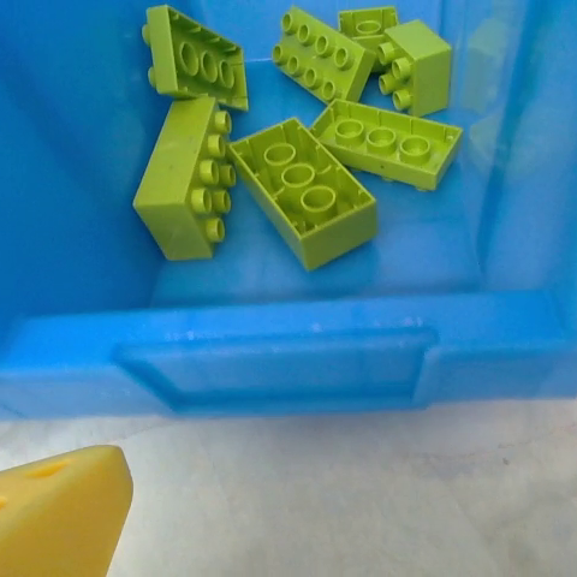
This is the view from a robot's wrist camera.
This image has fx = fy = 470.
The lime green lego near (197,63) — how far ahead of the fingertips along the approach axis? No need to be exact. 15cm.
if the hand moves 6cm straight ahead, does it still fall short of the green brick near (392,144) Yes.
So is the green brick near (392,144) left of the fingers, or right of them? Right.
Where is the lime green lego near (197,63) left-right relative to the gripper fingers, and how far? No need to be exact. Left 7cm.
Please report the up or down distance, in the wrist camera image, between the gripper's pointing line and the green brick near (392,144). No need to be exact. Up 4cm.
